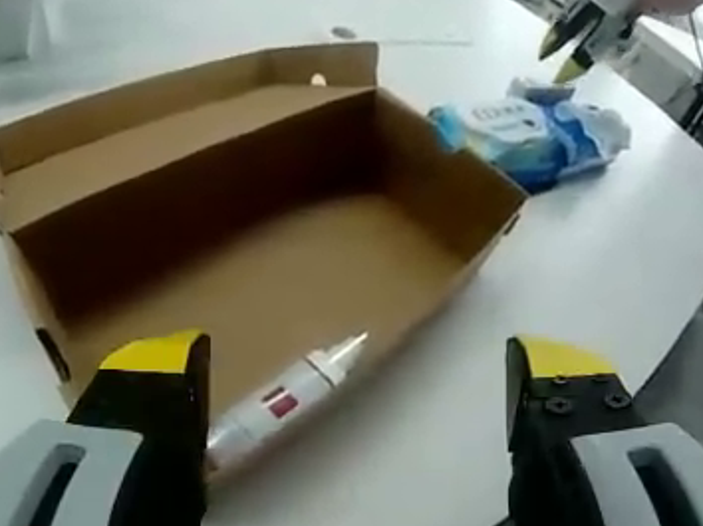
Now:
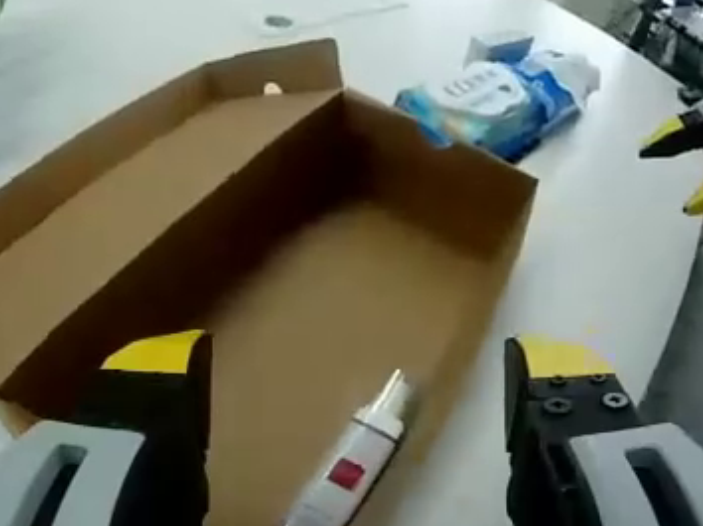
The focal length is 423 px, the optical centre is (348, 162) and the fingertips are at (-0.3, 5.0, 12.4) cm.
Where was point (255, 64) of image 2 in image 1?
[308, 56]
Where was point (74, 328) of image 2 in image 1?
[88, 210]
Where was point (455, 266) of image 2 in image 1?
[439, 260]
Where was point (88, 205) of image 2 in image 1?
[130, 139]
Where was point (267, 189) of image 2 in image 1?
[289, 154]
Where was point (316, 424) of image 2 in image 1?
[267, 355]
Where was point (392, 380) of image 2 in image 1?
[356, 341]
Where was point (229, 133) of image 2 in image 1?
[270, 104]
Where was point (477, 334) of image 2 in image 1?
[438, 314]
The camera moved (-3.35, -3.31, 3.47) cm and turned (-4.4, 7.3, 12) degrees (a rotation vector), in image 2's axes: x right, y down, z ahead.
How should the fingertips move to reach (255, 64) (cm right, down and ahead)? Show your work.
Same point in image 1: (308, 56)
Lens distortion: small
With the camera's turn undone = (308, 56) rotated by (4.4, -7.3, -12) degrees = (226, 35)
Disparity in x = 226 - 255 = -29 px
Pixels from centre = 226 - 348 = -122 px
Depth = (focal length * move right - pixels from centre * move ahead) / disparity = (423 * (-3.35) - (-122) * 3.47) / (-29) = (-1417.05 - (-423.34)) / (-29) = -993.71 / (-29) = 34.3 cm
Right of the camera ≈ -7.9 cm
Down from the camera ≈ -8.3 cm
Offset = (right, down, depth) - fingertips = (-7.9, -8.3, 34.3) - (-0.3, 5.0, 12.4) = (-7.6, -13.3, 21.9) cm
If I closed now, would that point be between the fingertips? no
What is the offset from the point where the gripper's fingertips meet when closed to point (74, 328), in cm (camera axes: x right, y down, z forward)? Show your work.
Same point in image 1: (88, 210)
Lens distortion: too large to triangulate
Depth ≈ 15.0 cm
Right of the camera ≈ -12.4 cm
Down from the camera ≈ 7.5 cm
Offset = (right, down, depth) - fingertips = (-12.4, 7.5, 15.0) - (-0.3, 5.0, 12.4) = (-12.1, 2.5, 2.6) cm
If I closed now, would that point be between the fingertips? no
